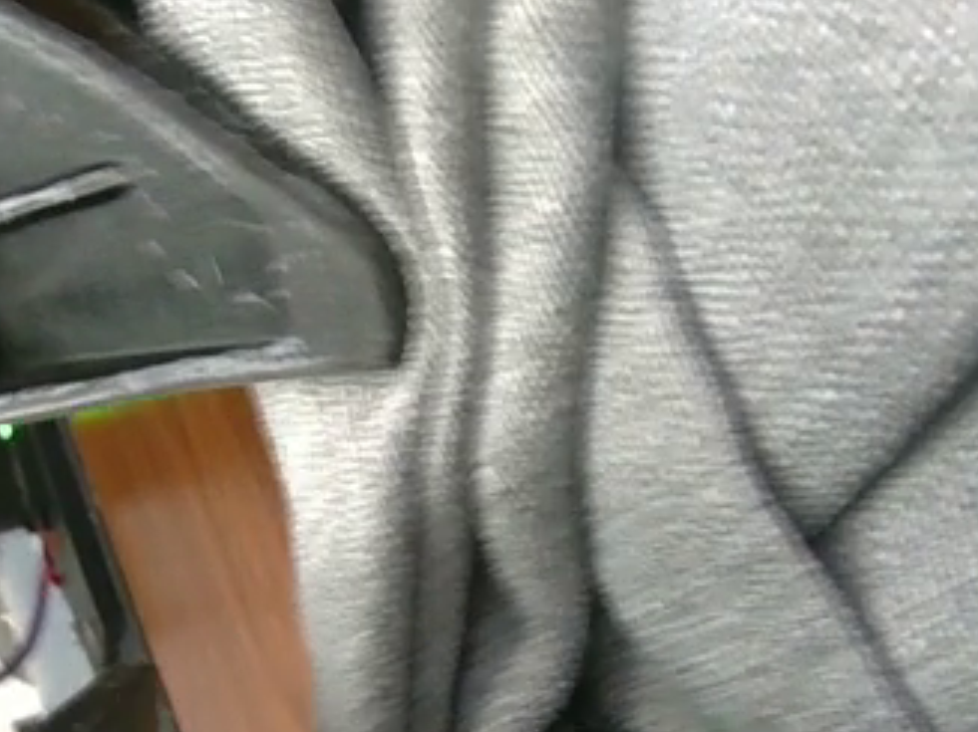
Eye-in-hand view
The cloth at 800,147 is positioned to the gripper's right.
